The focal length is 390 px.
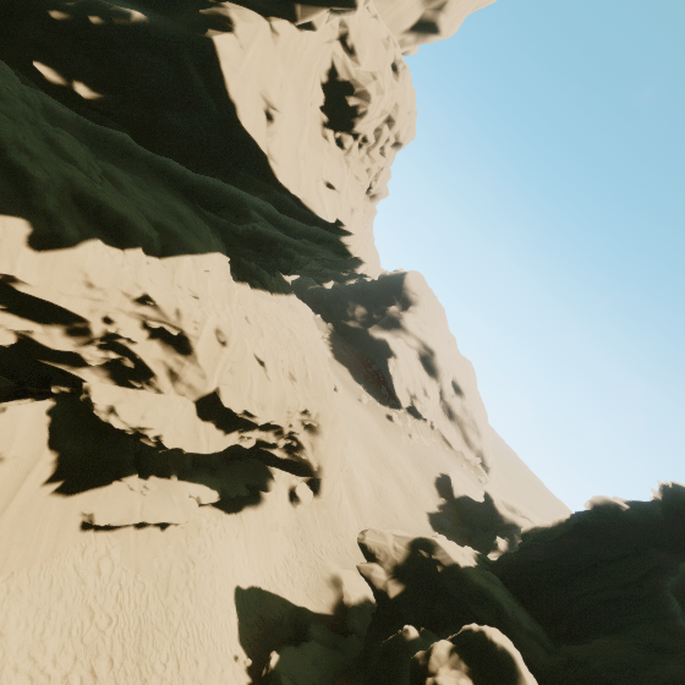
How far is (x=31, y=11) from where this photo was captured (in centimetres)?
993

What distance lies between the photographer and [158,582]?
47.4ft

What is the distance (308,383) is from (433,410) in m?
49.8

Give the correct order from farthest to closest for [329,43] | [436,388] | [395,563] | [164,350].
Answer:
[436,388]
[395,563]
[329,43]
[164,350]

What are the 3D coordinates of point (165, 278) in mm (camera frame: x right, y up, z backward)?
(-6382, 2319, -14263)

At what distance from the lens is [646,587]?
16.1 metres

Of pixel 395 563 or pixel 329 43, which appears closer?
pixel 329 43

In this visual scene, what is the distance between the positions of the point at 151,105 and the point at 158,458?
13.6 meters

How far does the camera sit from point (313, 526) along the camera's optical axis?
2614cm

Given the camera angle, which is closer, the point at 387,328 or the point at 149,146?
the point at 149,146

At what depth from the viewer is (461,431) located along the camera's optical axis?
232ft

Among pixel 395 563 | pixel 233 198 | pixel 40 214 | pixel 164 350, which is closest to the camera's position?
pixel 40 214

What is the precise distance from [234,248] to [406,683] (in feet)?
92.2

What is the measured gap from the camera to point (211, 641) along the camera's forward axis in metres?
14.5

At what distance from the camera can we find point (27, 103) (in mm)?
14901

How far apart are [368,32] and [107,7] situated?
1208cm

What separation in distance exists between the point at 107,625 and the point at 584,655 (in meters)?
16.0

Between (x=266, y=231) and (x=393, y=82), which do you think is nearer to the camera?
(x=393, y=82)

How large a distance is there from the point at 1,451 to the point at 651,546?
24.9 m

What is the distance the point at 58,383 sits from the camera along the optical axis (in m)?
12.7

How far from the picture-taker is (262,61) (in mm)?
12358

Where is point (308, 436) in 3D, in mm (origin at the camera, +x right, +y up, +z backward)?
(-1768, -4966, -20780)

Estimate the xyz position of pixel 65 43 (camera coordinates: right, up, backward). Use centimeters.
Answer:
(-690, 745, -987)
